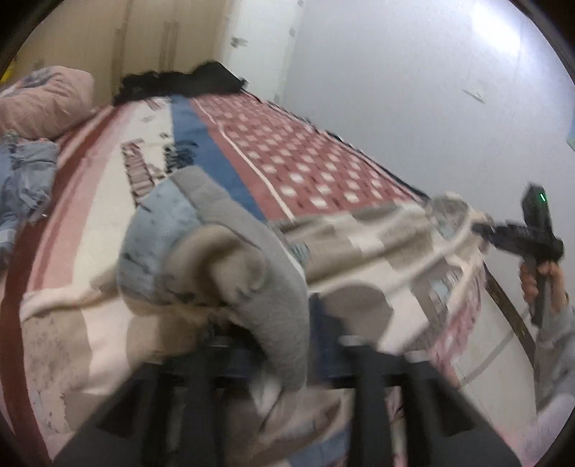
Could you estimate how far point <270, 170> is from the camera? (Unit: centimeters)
The camera sees point <270, 170> at a depth of 32 cm.

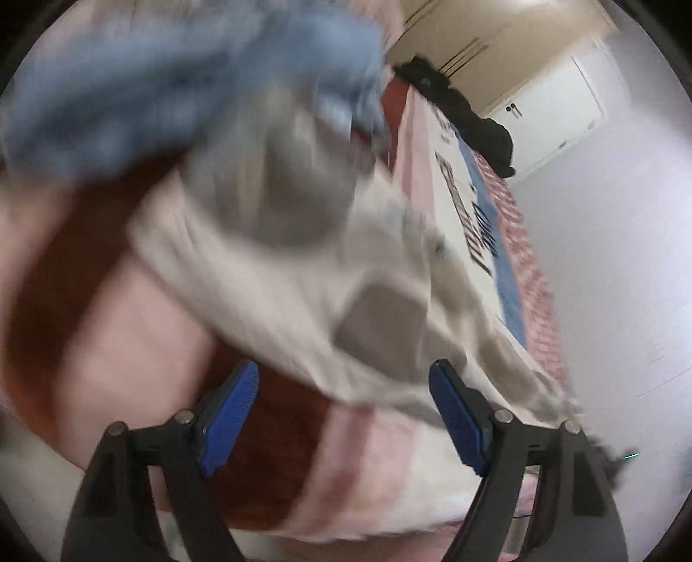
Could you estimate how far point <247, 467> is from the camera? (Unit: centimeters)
The camera sees point <247, 467> at a depth of 10 cm.

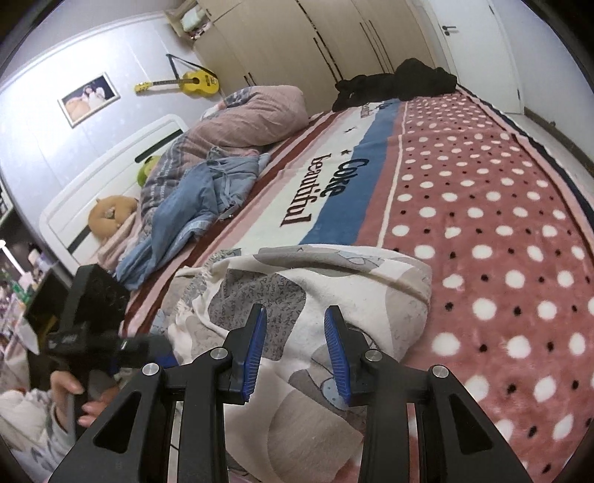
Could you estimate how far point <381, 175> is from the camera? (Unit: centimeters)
The camera sees point <381, 175> at a depth of 33 cm.

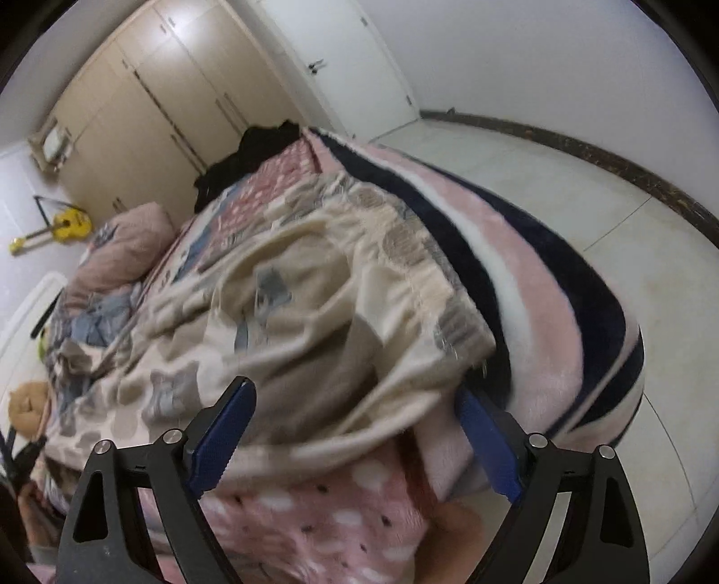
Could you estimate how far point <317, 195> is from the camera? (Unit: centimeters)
The camera sees point <317, 195> at a depth of 25 cm.

